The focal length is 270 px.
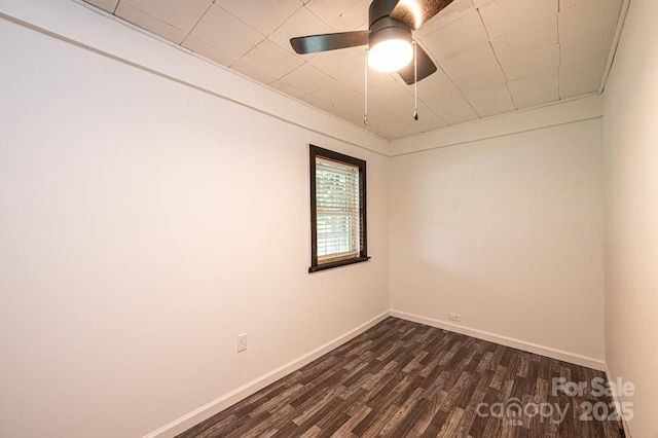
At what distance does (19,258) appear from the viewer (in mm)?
1309

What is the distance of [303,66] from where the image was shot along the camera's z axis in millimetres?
2059

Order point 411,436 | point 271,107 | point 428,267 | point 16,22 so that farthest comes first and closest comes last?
1. point 428,267
2. point 271,107
3. point 411,436
4. point 16,22

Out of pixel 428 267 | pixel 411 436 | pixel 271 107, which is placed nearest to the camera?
pixel 411 436

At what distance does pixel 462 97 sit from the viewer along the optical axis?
2596mm

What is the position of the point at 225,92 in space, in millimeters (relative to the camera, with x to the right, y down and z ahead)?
(-794, -975, 2074)

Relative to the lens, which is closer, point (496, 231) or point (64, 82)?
point (64, 82)

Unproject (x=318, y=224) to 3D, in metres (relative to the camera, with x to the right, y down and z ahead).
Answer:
(-0.12, 0.06, 2.93)

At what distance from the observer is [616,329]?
197 cm

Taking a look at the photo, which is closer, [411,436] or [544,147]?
[411,436]

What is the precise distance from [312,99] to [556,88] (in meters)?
2.23

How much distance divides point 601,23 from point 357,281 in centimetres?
292

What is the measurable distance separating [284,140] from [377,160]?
1671 mm

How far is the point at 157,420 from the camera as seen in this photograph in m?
1.73

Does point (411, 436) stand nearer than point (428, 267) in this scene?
Yes

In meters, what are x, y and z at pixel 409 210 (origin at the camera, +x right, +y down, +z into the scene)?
(1.14, -0.12, 3.80)

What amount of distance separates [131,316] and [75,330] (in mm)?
246

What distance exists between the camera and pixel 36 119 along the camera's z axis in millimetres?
1360

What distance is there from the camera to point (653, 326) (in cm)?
119

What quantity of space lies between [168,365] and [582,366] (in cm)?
360

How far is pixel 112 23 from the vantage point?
1557 millimetres

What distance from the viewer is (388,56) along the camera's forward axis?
53.7 inches

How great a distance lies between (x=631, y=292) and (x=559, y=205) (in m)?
1.45
